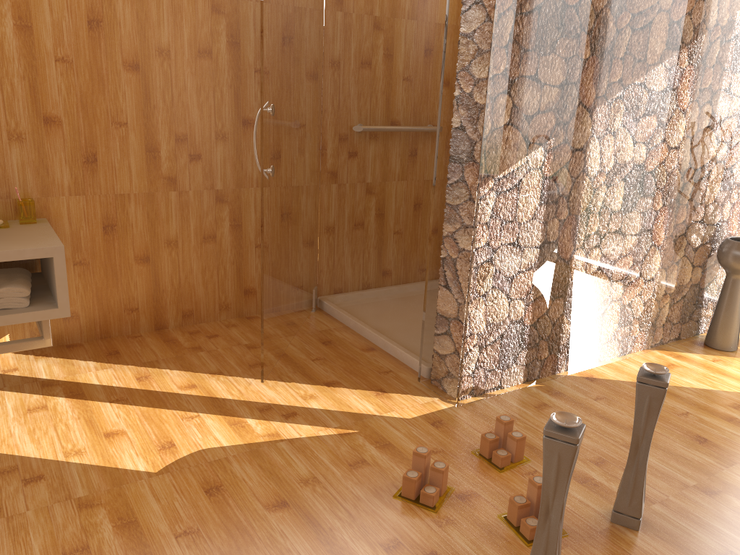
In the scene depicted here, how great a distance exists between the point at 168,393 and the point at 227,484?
2.14ft

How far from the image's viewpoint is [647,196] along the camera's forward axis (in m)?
2.73

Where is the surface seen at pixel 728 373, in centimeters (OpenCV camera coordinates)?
(160, 43, 287)

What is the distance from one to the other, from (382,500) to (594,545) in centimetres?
59

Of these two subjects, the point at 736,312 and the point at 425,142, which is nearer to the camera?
the point at 736,312

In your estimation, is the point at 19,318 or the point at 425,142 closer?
the point at 19,318

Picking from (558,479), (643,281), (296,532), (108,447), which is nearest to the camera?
(558,479)

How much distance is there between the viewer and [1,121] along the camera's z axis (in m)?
2.47

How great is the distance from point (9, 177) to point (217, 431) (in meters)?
1.34

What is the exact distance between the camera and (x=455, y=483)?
1974 millimetres

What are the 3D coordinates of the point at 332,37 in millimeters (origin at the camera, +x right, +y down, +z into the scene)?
(-184, -1164, 3106)

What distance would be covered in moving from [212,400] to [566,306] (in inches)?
57.5

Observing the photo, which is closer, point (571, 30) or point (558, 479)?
point (558, 479)

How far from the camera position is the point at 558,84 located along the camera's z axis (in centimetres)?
228

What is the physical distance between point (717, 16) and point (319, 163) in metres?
1.85

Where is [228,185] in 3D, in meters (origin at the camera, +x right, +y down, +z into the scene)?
(-0.67, -0.44, 3.03)

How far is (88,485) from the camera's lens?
1.88m

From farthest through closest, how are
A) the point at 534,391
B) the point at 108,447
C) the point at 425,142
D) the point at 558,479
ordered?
the point at 425,142 > the point at 534,391 > the point at 108,447 > the point at 558,479

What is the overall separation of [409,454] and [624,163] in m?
1.45

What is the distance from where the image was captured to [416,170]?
11.8ft

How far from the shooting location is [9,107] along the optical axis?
2.47m

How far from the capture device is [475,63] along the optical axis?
7.02ft

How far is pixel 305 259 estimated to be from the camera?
3.07m
